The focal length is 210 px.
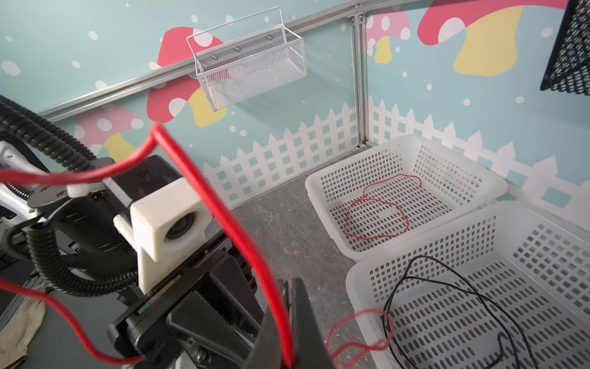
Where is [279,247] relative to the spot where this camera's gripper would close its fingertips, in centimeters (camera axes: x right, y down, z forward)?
(-2.9, 12.0, 45.7)

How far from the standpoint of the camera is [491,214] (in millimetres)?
370

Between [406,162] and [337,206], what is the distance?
23.9 cm

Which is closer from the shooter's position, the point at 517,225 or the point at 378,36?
the point at 517,225

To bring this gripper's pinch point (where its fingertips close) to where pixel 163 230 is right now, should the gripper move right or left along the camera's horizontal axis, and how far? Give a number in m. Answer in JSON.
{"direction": "left", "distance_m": 0.061}

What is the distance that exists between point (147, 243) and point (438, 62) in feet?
2.063

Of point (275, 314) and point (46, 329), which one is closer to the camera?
point (275, 314)

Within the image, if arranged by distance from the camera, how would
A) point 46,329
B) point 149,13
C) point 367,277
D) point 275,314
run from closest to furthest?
1. point 275,314
2. point 367,277
3. point 149,13
4. point 46,329

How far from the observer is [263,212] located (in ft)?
2.174

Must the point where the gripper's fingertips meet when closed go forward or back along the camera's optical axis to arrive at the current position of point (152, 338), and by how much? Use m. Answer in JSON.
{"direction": "forward", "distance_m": 0.030}

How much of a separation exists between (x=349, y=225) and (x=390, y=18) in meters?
0.525

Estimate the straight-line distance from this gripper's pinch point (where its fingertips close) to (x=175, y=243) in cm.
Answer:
6.7

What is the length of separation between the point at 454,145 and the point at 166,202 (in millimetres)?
635

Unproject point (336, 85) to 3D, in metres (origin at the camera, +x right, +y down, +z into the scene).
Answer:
(0.163, -0.302, 0.723)

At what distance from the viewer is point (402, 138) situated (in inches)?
23.09

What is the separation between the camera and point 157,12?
0.485 meters

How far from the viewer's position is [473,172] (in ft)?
1.472

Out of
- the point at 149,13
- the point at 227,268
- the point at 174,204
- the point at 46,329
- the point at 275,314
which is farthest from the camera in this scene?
the point at 46,329

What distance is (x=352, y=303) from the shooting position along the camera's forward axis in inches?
12.45

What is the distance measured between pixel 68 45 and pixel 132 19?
14.7cm

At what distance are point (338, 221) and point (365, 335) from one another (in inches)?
11.42

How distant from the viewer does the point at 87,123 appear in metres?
0.535

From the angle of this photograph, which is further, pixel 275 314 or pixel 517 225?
pixel 517 225

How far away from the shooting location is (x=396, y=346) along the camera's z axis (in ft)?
1.131

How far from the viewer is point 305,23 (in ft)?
1.901

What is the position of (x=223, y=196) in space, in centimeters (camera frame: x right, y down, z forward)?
(-24.9, 6.2, 77.1)

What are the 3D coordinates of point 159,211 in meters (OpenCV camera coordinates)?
(-0.062, 0.015, 0.098)
